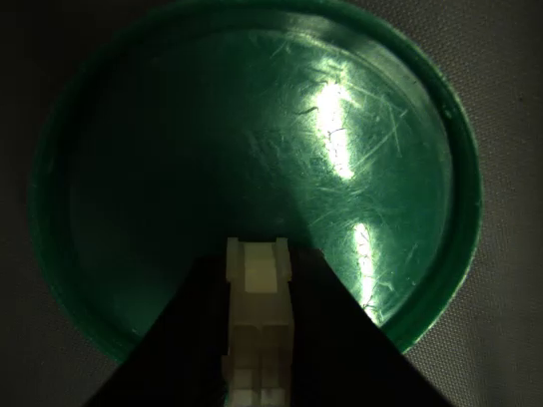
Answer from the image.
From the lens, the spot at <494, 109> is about 11.7 centimeters away.
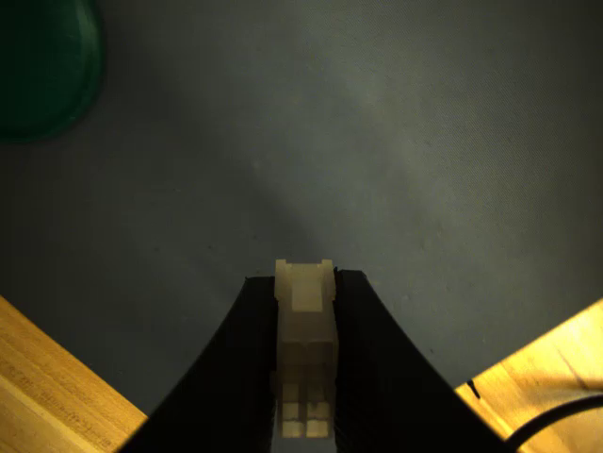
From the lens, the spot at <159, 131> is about 21.3 centimeters away.
